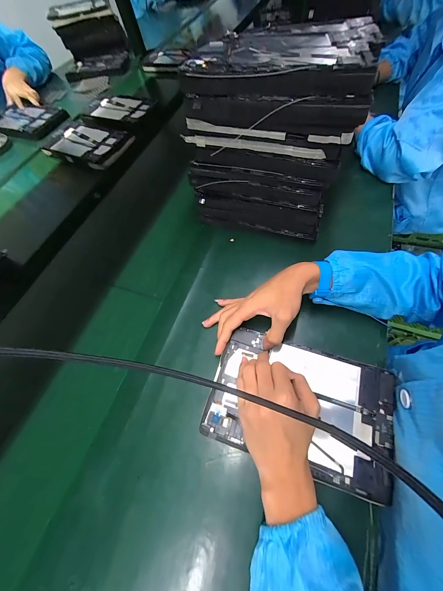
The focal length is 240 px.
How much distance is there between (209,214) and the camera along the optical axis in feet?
1.636

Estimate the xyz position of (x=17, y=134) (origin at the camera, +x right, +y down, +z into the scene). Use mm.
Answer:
(-633, -512, 750)

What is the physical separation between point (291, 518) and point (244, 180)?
449 millimetres

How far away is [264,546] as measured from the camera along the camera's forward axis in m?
0.278

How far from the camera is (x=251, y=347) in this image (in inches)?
15.64

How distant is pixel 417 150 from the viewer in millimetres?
417

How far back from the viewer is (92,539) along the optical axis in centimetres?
36.1

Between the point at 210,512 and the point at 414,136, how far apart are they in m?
0.704

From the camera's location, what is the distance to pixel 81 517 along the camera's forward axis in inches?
14.57

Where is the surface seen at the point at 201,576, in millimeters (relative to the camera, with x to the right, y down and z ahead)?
(-19, 323, 329)

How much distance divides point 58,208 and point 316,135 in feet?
2.281

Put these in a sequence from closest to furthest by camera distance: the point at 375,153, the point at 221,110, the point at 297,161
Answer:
the point at 221,110 < the point at 297,161 < the point at 375,153

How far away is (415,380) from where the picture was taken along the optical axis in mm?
270

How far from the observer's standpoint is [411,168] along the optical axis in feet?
1.467

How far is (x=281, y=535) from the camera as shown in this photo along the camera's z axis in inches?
10.75

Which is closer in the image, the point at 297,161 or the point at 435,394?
the point at 435,394

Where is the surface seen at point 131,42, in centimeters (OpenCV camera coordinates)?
(-35.9, -102.9, 88.1)

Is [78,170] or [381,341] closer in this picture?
[381,341]

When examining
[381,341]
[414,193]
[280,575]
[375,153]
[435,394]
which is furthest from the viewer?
[414,193]

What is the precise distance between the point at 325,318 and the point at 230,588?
0.354 meters

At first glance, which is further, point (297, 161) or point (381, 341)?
point (381, 341)

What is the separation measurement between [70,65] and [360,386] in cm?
152.0
